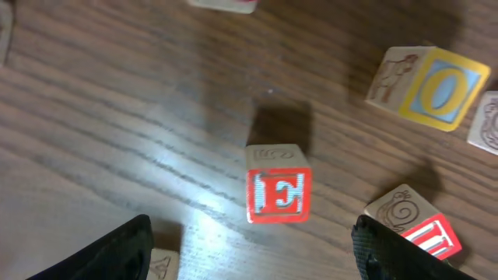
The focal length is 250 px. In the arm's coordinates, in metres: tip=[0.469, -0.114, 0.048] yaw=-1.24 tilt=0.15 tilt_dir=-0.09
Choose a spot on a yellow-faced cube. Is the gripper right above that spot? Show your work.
Yellow-faced cube: pixel (429, 81)
Going straight down, the gripper lands at: (246, 195)
Gap right in the picture ≈ 0.076 m
Gap up in the picture ≈ 0.053 m
Picture right, in the arm's axes = (cos(yaw), sin(yaw)) = (cos(-1.24), sin(-1.24)) = (0.325, -0.946)
Picture up, in the arm's axes = (-sin(yaw), cos(yaw)) = (0.946, 0.325)
Move = gap right × picture right + gap up × picture up = 0.076 × (0.325, -0.946) + 0.053 × (0.946, 0.325) = (0.075, -0.055) m
Target = tip + move = (0.469, -0.114) + (0.075, -0.055) = (0.544, -0.169) m
Length of the move = √(0.075² + (-0.055)²) = 0.093 m
Lined up (within 0.02 m)? 0.093 ≥ 0.02, so no
